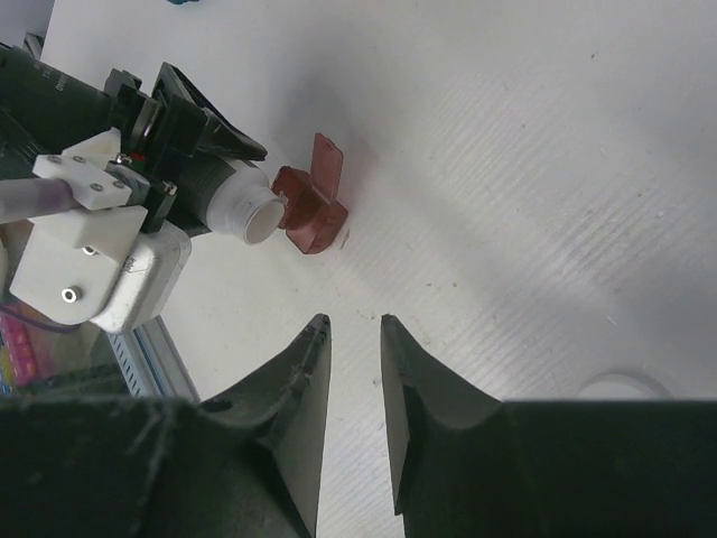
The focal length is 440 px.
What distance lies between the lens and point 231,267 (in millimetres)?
380

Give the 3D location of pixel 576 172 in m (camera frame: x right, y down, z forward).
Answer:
(0.106, -0.049, 0.212)

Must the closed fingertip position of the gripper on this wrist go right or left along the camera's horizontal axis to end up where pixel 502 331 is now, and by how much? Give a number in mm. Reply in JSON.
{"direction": "right", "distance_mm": 79}

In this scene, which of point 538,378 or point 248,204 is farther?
point 248,204

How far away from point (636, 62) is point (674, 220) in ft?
0.241

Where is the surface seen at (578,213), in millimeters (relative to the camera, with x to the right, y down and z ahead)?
(107, -29, 212)

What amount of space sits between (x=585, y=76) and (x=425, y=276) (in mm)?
132

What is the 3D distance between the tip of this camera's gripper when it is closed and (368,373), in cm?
15.4

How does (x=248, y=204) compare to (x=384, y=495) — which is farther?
(x=384, y=495)

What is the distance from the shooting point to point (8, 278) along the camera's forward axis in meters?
0.790

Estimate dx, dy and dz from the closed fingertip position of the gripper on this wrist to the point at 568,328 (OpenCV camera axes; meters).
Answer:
(0.105, 0.011, 0.067)

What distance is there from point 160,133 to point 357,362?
186 millimetres

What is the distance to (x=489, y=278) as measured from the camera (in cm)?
24.1

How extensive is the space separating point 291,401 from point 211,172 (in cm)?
21.5

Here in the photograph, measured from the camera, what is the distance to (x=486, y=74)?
237mm

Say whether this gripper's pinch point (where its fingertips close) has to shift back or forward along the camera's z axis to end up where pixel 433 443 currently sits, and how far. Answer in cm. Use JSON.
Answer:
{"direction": "back", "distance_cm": 9.9}

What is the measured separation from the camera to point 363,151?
0.290 metres

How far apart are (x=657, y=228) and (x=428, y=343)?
0.434 ft

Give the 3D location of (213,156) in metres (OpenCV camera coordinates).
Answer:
(-0.089, -0.070, 0.263)

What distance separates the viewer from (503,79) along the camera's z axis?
231 mm

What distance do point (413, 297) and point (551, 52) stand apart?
15.1 cm

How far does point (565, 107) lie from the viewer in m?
0.214

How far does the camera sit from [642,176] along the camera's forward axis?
7.69 inches

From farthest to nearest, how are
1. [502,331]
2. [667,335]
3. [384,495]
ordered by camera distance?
1. [384,495]
2. [502,331]
3. [667,335]

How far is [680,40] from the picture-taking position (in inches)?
7.30

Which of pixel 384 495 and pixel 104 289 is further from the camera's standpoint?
pixel 384 495

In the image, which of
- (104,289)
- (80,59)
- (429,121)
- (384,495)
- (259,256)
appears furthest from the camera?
(80,59)
